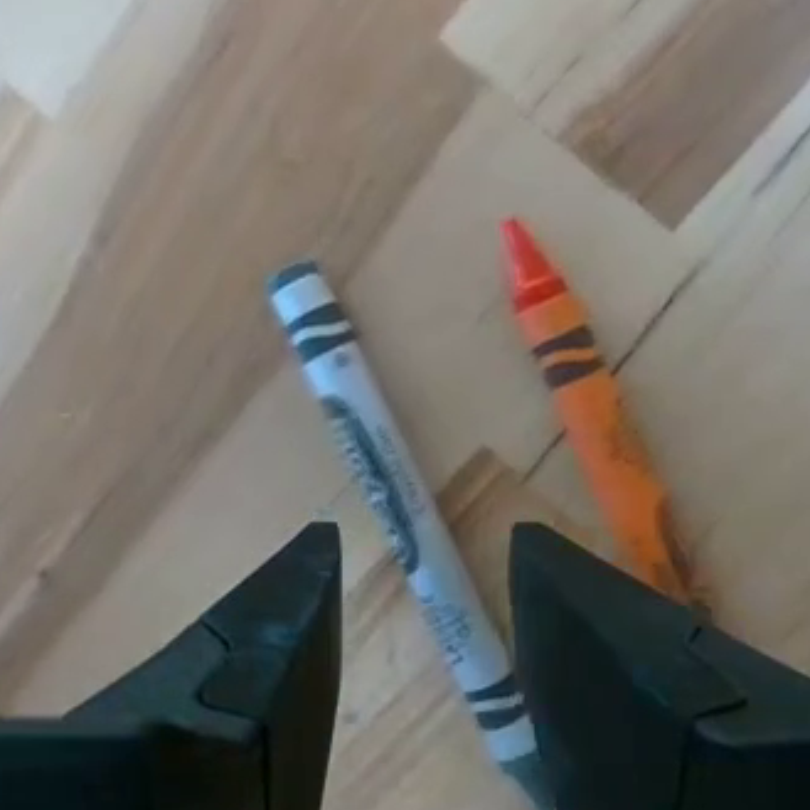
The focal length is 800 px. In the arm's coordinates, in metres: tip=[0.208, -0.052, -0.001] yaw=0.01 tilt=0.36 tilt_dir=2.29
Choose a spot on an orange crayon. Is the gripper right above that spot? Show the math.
Orange crayon: pixel (621, 478)
Where the gripper would land: (444, 549)
Error right in the picture ≈ 0.025 m
Error up in the picture ≈ 0.012 m
Picture right, in the arm's axes = (cos(yaw), sin(yaw)) = (cos(0.01), sin(0.01)) = (1.000, 0.010)
Picture up, in the arm's axes = (-sin(yaw), cos(yaw)) = (-0.010, 1.000)
Move = error right × picture right + error up × picture up = 0.025 × (1.000, 0.010) + 0.012 × (-0.010, 1.000) = (0.025, 0.012) m
New position = tip + move = (0.208, -0.052) + (0.025, 0.012) = (0.233, -0.040) m
Length of the move = √(0.025² + 0.012²) = 0.028 m
Lined up (within 0.02 m)? 0.028 ≥ 0.02, so no
